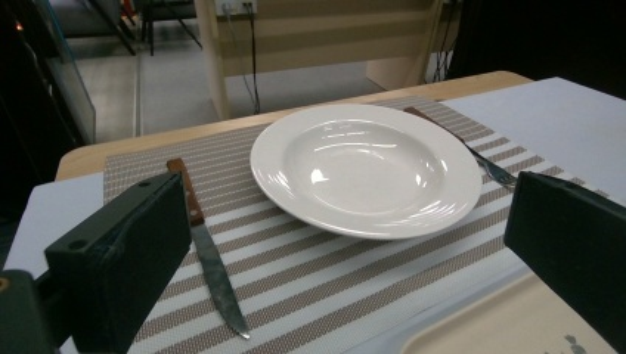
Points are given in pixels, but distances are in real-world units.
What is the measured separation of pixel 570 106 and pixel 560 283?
548 mm

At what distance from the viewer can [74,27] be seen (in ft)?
8.129

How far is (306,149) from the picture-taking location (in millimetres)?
346

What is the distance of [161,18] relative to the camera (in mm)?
3061

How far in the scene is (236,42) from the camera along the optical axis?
55.75 inches

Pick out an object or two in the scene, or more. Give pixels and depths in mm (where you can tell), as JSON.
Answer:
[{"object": "fork", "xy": [483, 158]}, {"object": "striped placemat", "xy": [318, 280], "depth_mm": 236}, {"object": "knife", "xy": [210, 261], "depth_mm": 244}, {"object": "white deep plate", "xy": [365, 167], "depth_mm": 340}]

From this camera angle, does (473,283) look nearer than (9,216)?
Yes

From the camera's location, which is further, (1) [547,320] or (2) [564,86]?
(2) [564,86]

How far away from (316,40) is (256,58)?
0.320 meters

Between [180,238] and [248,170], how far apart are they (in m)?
0.260

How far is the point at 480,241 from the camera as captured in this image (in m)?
0.271

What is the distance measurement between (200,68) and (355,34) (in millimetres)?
1457

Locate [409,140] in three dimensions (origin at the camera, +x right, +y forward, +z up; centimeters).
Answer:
(10.6, 35.2, 4.0)

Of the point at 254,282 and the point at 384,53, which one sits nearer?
the point at 254,282

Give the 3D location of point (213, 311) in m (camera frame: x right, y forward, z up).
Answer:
(-0.067, 0.214, -0.091)

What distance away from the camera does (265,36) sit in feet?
4.782

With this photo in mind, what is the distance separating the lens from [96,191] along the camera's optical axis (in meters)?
0.308

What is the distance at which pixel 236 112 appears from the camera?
2.018 meters
